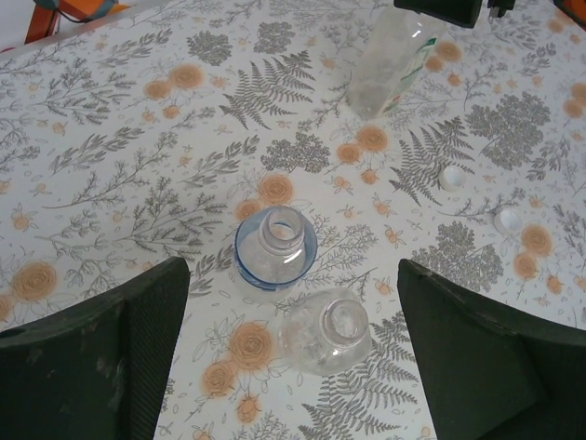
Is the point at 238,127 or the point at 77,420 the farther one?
the point at 238,127

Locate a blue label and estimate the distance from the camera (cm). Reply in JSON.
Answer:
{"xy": [275, 249], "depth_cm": 25.0}

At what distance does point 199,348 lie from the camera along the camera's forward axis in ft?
1.148

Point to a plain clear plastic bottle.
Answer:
(325, 331)

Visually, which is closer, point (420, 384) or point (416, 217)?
point (420, 384)

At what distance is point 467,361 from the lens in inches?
3.45

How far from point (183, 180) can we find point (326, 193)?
166mm

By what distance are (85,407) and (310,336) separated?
17.9 centimetres

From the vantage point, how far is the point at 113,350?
0.090 m

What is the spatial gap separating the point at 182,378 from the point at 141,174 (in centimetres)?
22.1

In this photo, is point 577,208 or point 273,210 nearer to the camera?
point 273,210

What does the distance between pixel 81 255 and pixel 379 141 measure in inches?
14.55

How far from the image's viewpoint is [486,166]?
47.9 centimetres

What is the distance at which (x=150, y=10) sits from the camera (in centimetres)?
49.6

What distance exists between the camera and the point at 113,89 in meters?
0.442

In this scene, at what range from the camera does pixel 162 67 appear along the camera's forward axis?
464 mm

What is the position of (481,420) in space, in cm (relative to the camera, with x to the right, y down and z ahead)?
(4.2, 4.5, 8.1)

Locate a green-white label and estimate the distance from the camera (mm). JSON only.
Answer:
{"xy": [410, 77], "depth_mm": 415}

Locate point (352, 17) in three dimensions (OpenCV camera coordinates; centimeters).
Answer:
(9.1, -30.7, 54.7)

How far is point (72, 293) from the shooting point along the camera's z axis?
1.153 feet
